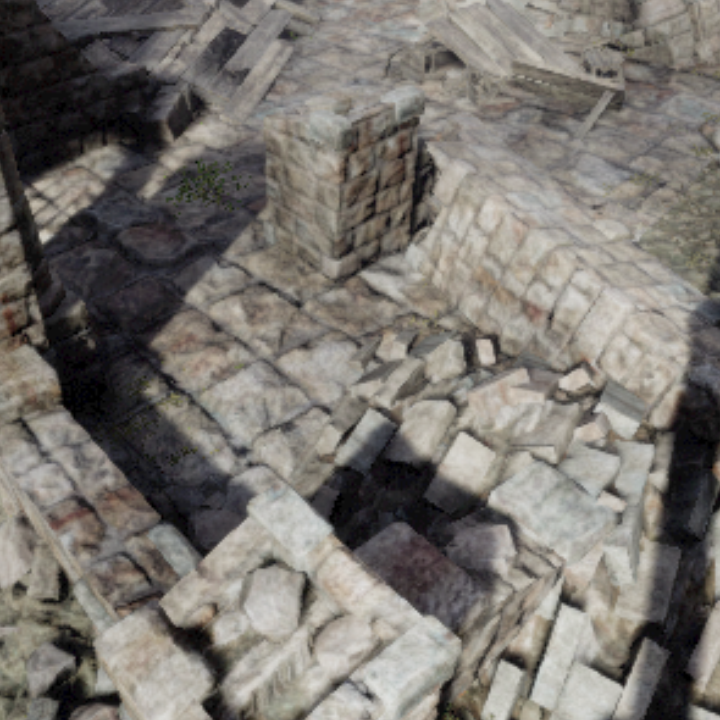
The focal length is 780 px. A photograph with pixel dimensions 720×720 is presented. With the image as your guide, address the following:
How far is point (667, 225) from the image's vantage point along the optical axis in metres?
11.0

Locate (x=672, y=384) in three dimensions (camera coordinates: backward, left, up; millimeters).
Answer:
(-7440, -2641, -196)

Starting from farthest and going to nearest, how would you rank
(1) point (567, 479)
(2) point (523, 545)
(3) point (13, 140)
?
(3) point (13, 140)
(1) point (567, 479)
(2) point (523, 545)

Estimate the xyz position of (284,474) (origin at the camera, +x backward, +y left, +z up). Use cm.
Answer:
(-744, 75, -108)

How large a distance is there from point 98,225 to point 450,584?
776 cm

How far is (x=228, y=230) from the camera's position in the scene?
10.7 meters

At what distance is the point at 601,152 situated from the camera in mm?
12544

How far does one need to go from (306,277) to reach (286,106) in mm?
5400

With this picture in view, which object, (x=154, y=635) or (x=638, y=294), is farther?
(x=638, y=294)

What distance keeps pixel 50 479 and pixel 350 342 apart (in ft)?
13.0

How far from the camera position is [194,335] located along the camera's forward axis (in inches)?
352

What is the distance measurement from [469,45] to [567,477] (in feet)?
33.4

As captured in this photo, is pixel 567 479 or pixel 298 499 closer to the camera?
pixel 298 499

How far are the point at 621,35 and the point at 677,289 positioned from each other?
31.2 ft

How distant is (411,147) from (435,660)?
6830 millimetres

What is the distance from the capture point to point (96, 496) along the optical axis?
235 inches

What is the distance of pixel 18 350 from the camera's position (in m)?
6.79

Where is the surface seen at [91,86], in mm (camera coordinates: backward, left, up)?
(-11964, 4346, 4445)

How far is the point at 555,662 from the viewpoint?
5.92 meters

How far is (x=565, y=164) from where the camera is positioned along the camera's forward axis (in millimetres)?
12241

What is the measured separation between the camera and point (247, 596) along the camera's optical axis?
4327mm

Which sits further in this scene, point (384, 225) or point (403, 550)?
point (384, 225)

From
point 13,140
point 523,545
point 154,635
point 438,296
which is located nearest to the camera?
point 154,635
